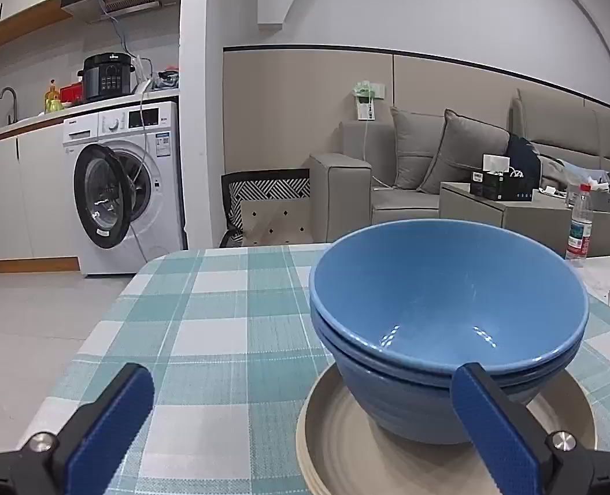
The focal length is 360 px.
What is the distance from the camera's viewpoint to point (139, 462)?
0.618 ft

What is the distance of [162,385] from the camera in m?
0.272

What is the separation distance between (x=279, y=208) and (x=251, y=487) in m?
2.037

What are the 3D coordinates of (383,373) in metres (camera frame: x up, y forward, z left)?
(-0.054, 0.142, -0.034)

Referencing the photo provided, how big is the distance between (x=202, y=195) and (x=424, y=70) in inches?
61.40

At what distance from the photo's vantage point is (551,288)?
194mm

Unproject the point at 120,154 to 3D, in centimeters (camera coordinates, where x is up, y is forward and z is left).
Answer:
(43.7, 144.3, 84.7)

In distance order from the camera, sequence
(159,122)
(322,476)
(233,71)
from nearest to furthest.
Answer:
(322,476) < (159,122) < (233,71)

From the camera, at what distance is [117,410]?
0.084 meters

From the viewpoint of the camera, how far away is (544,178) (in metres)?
1.454

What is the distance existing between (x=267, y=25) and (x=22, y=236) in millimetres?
1924

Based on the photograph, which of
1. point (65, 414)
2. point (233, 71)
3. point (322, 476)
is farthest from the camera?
point (233, 71)

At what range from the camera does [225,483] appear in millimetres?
181

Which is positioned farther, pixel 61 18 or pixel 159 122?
pixel 61 18

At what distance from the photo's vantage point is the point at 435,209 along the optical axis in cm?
143.3

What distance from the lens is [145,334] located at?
1.157 ft

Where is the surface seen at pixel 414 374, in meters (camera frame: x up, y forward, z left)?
(-0.052, 0.135, -0.045)

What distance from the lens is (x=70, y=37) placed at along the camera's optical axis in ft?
5.610

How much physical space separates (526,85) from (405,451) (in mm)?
2702

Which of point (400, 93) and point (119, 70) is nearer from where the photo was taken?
point (119, 70)

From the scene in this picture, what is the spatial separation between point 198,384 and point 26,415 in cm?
87.6

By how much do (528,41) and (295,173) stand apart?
6.772ft

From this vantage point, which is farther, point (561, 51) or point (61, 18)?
point (561, 51)
